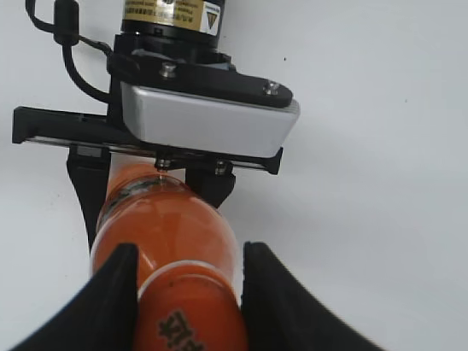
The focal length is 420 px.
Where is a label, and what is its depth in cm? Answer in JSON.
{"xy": [199, 16], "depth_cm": 22.3}
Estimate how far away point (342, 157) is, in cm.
37.2
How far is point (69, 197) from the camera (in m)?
0.33
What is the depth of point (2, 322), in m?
0.33
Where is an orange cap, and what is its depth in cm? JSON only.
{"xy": [191, 341], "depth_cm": 10.6}
